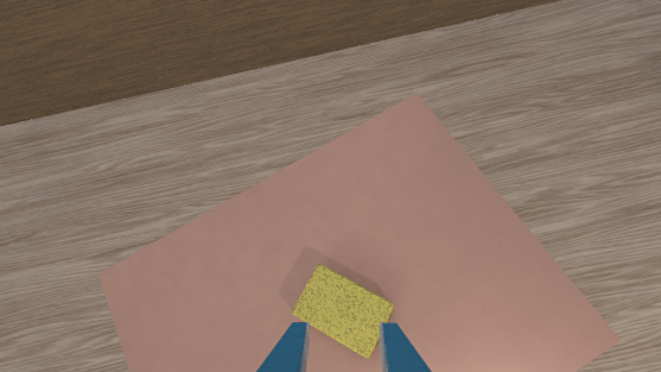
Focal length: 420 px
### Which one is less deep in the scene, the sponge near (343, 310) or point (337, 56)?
the sponge near (343, 310)

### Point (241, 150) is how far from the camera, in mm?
598 mm

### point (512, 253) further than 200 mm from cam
yes

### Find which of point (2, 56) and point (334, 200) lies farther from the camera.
point (2, 56)

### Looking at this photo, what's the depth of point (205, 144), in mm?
610 mm

